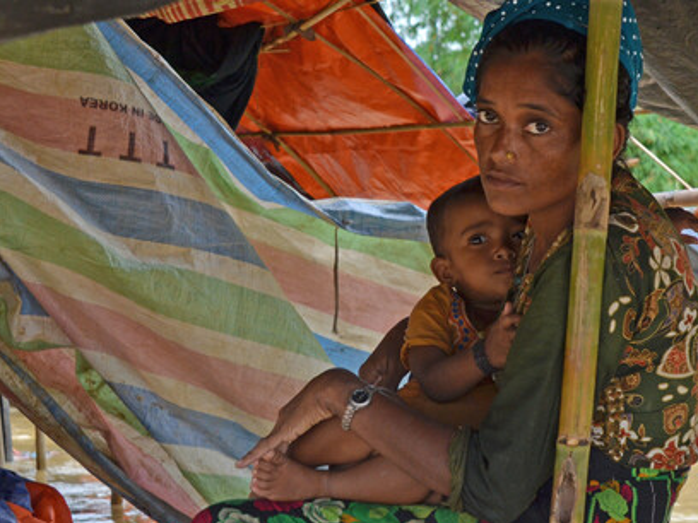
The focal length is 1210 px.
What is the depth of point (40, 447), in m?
6.477
